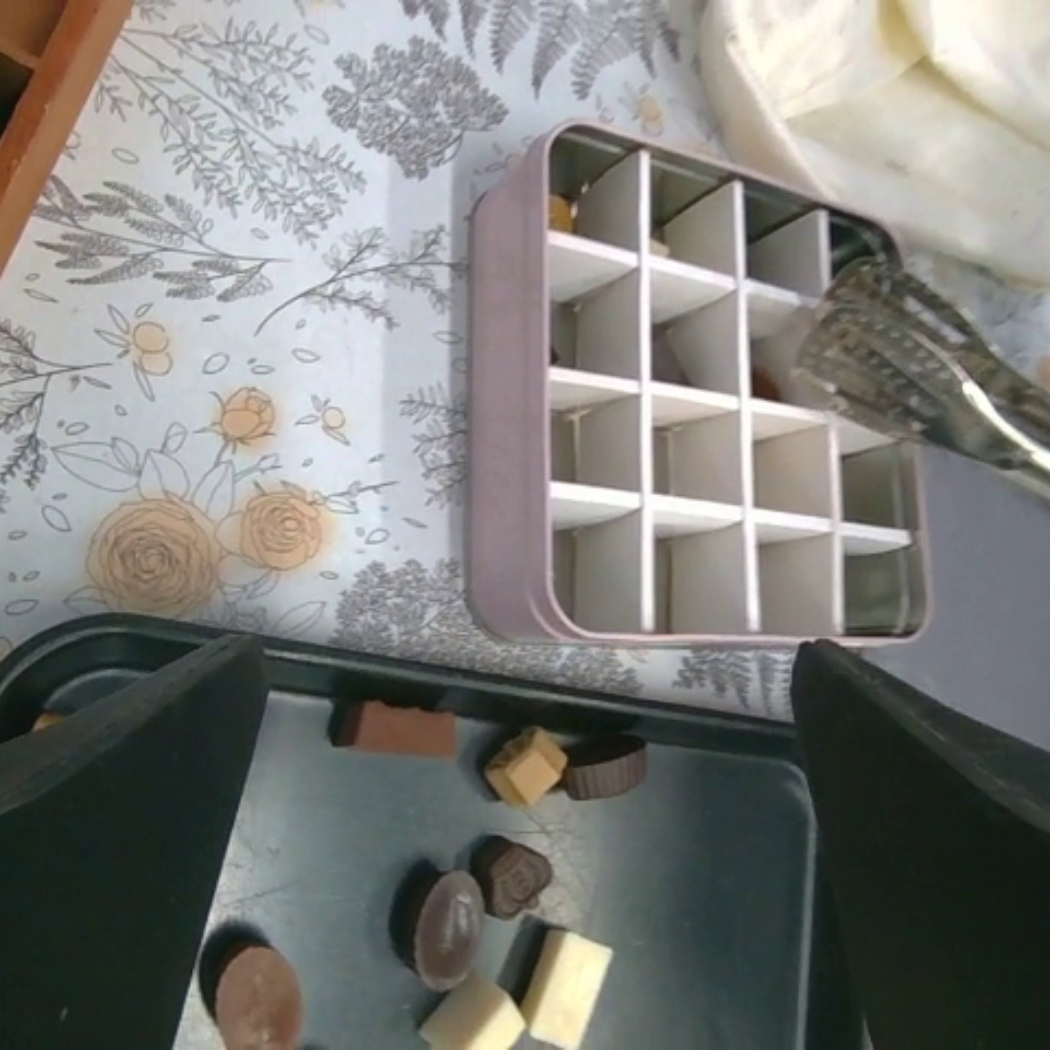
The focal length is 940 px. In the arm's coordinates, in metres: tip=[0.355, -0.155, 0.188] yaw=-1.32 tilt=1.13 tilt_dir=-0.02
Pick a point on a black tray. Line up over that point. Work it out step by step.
Black tray: at (683, 858)
Going straight down, the gripper lands at: (259, 679)
Gap right in the image ≈ 0.170 m
Gap up in the image ≈ -0.068 m
Image right, in the arm's axes = (cos(yaw), sin(yaw)) = (cos(-1.32), sin(-1.32)) = (0.248, -0.969)
Image up, in the arm's axes = (-sin(yaw), cos(yaw)) = (0.969, 0.248)
Move = gap right × image right + gap up × image up = 0.170 × (0.248, -0.969) + (-0.068) × (0.969, 0.248) = (-0.024, -0.182) m
Goal = tip + move = (0.355, -0.155) + (-0.024, -0.182) = (0.331, -0.337) m
Distance to move = √((-0.024)² + (-0.182)²) = 0.184 m
Lined up already (within 0.02 m)? 0.184 ≥ 0.02, so no
